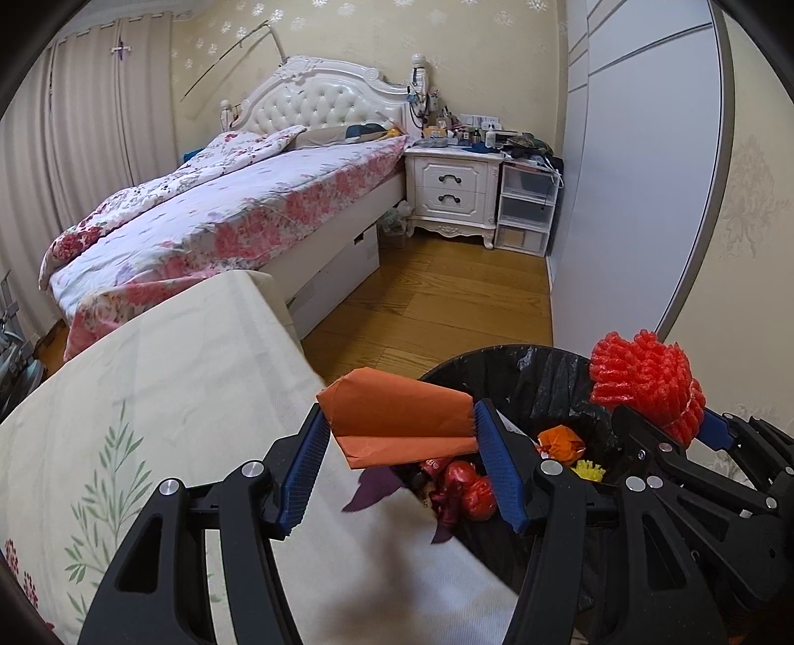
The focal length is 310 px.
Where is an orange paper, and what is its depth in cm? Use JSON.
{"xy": [387, 419], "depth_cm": 10.8}
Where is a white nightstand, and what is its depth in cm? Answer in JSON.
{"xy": [453, 184], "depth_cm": 152.3}
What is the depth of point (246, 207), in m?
0.676
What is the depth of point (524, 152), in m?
1.336
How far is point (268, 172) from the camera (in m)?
0.982
